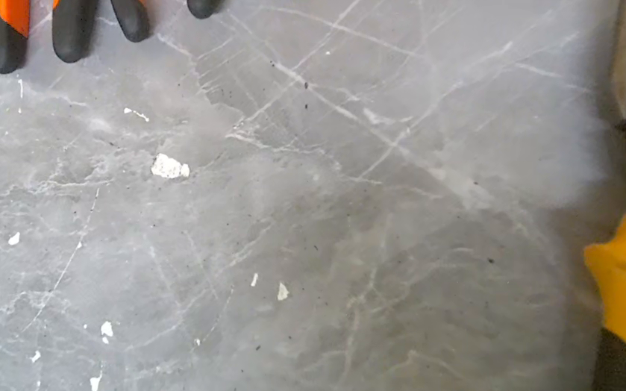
What's the distance from my viewpoint to the bare table at (154, 248)? [inches] Leave out the unit. 6.9
What distance is there between the bare table at (154, 248) and pixel (1, 358)? [inches] Leave out the unit. 2.9
How far away does pixel (286, 32) sit from the point where this was shot? [inches] Leave out the unit. 7.2
Give me the range from the camera to pixel (323, 148). [inches] Leave out the unit. 6.8
Find the real distance, not the image one, between pixel (286, 32) and pixel (44, 101). [inches] Leave out the unit. 4.1
How far off is pixel (321, 54) from whoever took this picture? [inches] Leave out the unit. 7.0
Can you measure pixel (321, 54) to pixel (29, 297)? [inches] Leave out the unit. 5.5
